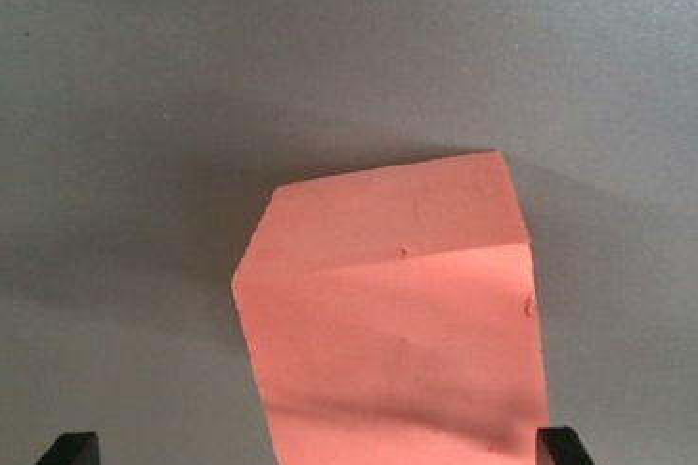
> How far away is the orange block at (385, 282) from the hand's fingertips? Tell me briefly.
Measured at the fingertips, my distance to the orange block at (385, 282) is 42 mm.
